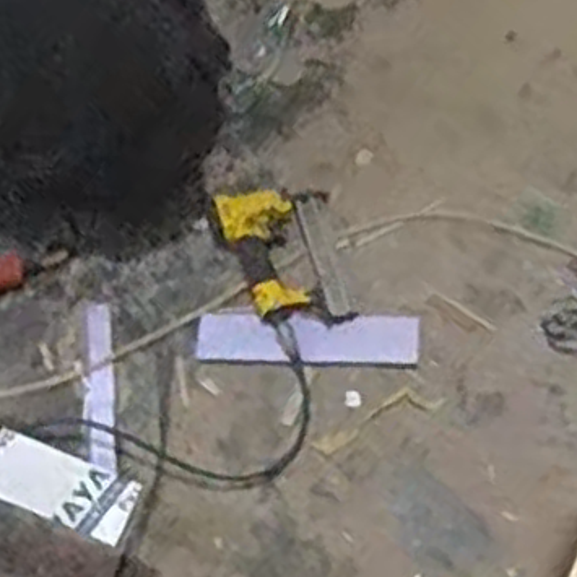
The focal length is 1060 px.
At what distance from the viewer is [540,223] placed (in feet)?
4.947

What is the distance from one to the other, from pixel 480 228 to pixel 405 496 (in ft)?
1.312

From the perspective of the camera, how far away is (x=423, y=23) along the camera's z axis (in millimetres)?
1676

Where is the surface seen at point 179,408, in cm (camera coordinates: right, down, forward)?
(-14.8, 16.5, 145.1)

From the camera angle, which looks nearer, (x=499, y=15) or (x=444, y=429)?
(x=444, y=429)

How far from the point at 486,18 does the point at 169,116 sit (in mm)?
513

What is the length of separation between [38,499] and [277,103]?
2.485 feet

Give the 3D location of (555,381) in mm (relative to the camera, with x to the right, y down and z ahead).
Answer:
(355, 124, 1408)

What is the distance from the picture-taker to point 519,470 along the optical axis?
1373 mm

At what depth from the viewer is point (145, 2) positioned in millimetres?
1518

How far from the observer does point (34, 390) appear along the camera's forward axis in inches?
58.19

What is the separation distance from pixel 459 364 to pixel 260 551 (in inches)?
14.44

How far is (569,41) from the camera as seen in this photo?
1613 mm

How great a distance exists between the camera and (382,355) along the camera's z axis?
4.750ft

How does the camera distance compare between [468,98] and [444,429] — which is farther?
[468,98]

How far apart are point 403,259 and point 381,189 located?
117 mm

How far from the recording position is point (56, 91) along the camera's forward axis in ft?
5.012

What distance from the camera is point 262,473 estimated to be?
1.422m

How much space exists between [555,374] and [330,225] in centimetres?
37.8

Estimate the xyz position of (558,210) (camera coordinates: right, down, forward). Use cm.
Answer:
(38.3, -11.0, 151.0)
